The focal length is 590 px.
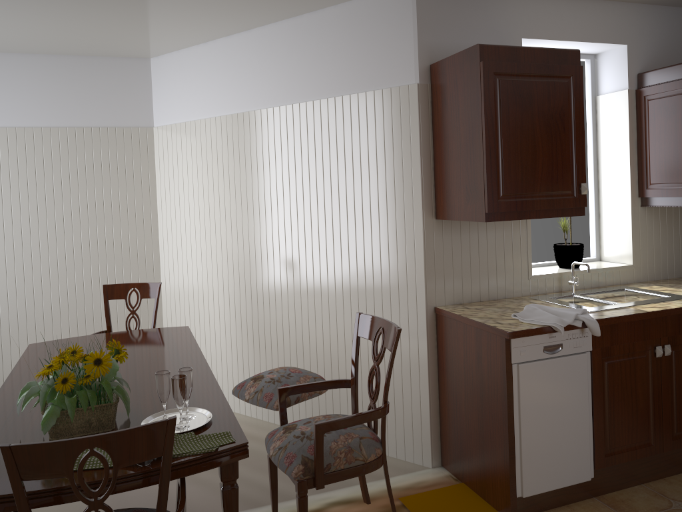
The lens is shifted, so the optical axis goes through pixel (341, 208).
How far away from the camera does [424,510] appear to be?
2593mm

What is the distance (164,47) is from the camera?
4000 millimetres

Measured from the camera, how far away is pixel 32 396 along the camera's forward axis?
1.67 metres

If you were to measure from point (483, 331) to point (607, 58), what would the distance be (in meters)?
2.00

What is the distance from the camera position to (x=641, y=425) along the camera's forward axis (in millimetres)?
2709

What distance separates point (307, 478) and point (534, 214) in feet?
4.97

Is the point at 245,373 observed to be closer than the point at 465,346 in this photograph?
No

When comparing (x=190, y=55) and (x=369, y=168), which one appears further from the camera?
(x=190, y=55)

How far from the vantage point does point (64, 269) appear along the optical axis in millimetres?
4096

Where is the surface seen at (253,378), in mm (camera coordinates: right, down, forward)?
(-398, 769, 2672)

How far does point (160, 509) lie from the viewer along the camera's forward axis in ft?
4.29

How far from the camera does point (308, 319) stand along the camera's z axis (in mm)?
3458

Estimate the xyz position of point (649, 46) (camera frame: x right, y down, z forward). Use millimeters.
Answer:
(1817, -958, 3473)

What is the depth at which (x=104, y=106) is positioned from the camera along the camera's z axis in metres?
4.18

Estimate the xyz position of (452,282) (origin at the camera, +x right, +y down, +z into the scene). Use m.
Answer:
(0.57, 0.38, 3.03)

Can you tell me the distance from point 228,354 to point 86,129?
1862 mm

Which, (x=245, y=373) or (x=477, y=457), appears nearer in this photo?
(x=477, y=457)

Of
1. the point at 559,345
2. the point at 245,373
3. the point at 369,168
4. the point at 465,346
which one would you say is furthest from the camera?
the point at 245,373

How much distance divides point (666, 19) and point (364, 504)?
10.5 feet

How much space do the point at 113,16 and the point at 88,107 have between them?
1064 mm

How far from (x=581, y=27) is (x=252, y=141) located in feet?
6.64

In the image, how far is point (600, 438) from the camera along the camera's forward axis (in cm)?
263

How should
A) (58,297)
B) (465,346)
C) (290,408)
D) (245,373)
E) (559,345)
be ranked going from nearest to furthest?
1. (559,345)
2. (465,346)
3. (290,408)
4. (245,373)
5. (58,297)
